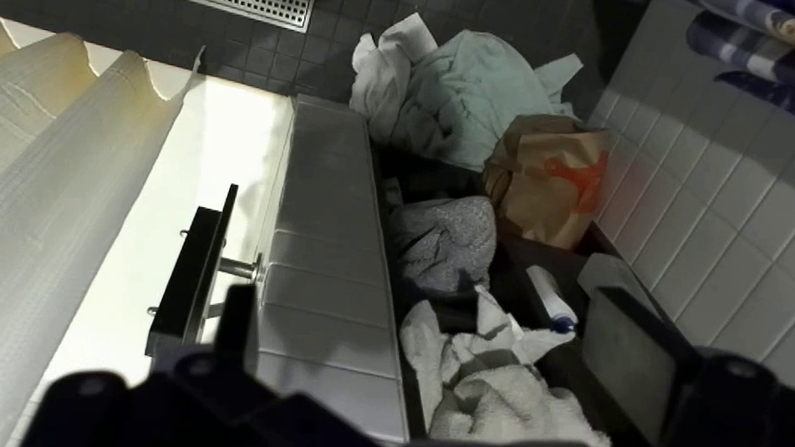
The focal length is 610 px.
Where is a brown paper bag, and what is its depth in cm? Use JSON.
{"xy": [548, 181], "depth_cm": 99.8}
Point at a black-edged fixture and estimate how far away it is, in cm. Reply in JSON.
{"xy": [194, 270], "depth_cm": 74.2}
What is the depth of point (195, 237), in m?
0.819
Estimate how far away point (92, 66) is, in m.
1.204
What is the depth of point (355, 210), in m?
0.835
